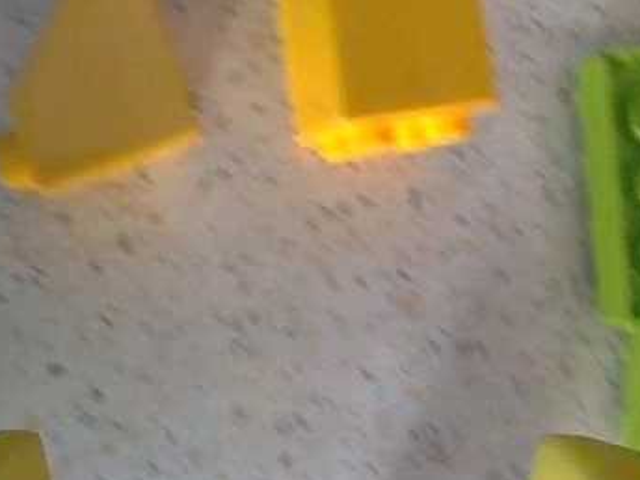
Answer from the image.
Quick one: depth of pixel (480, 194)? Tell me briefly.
From the viewpoint of this photo, pixel (480, 194) is 17.3cm away.
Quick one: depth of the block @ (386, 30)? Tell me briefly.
From the viewpoint of this photo, the block @ (386, 30) is 13.1cm away.
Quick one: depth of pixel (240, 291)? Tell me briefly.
From the viewpoint of this photo, pixel (240, 291) is 15.6cm away.
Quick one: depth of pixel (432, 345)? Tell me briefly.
From the viewpoint of this photo, pixel (432, 345) is 17.0cm away.
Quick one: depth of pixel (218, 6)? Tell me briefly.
From the viewpoint of this photo, pixel (218, 6) is 15.3cm away.
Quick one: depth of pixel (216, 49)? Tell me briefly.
From the viewpoint of this photo, pixel (216, 49) is 15.3cm away.
